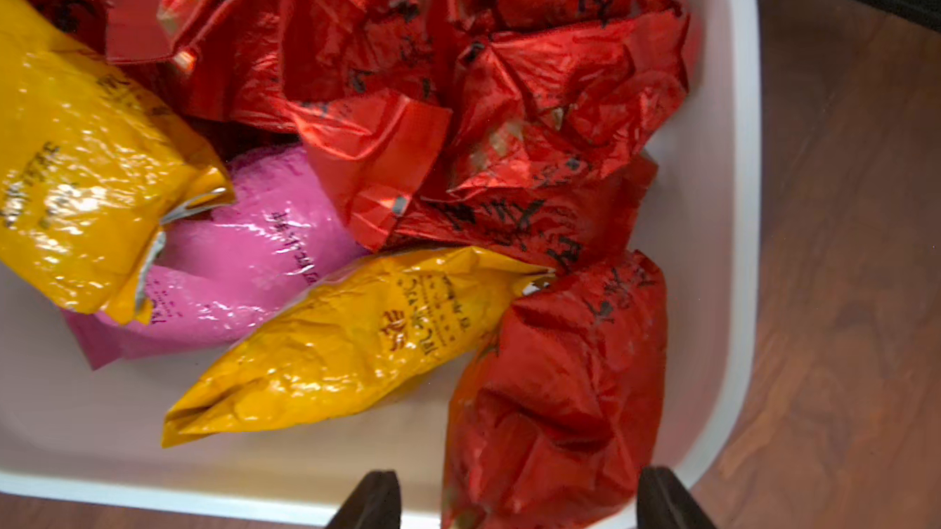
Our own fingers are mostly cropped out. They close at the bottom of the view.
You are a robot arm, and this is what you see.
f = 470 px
Along the tool's pointing axis, how far past the tip is the yellow packet at (377, 327)?
=> About 0.046 m along the axis.
Robot, is the pink packet at (242, 260) under 0.05 m from your finger tips? Yes or no?
=> No
The yellow packet at (377, 327) is on the left or the right of the end effector?
=> That's left.
How far is the red packet at (560, 227) from my fingertips?
=> 0.064 m from the fingertips.
Homework: in the wrist camera image, how far above or below the gripper axis is the yellow packet at (377, 327)?
=> 0.005 m up in the wrist view.
